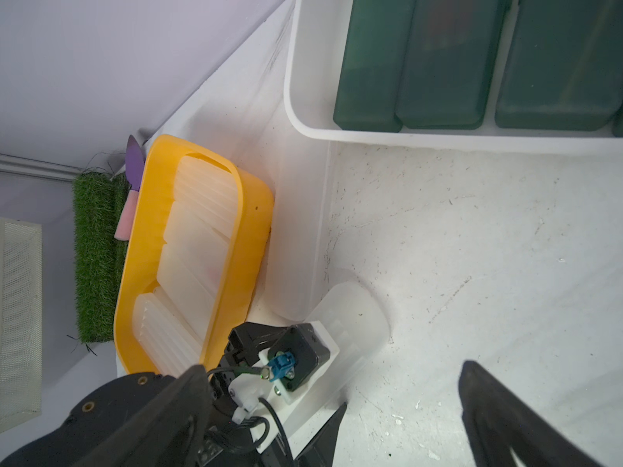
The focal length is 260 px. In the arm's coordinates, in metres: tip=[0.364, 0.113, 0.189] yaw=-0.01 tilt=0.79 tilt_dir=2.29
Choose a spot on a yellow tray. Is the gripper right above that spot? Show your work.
Yellow tray: pixel (169, 148)
Spot straight below the gripper: (437, 305)
Gap right in the picture ≈ -0.377 m
Gap up in the picture ≈ 0.193 m
Picture right, in the arm's axes = (cos(yaw), sin(yaw)) = (cos(-0.01), sin(-0.01)) = (1.000, -0.010)
Picture up, in the arm's axes = (-sin(yaw), cos(yaw)) = (0.010, 1.000)
Move = gap right · picture right + gap up · picture up = -0.377 · (1.000, -0.010) + 0.193 · (0.010, 1.000) = (-0.375, 0.197) m
Goal = tip + move = (0.364, 0.113) + (-0.375, 0.197) = (-0.011, 0.310) m
Distance to move = √((-0.375)² + 0.197²) = 0.424 m
Lined up (within 0.02 m)? 0.424 ≥ 0.02, so no
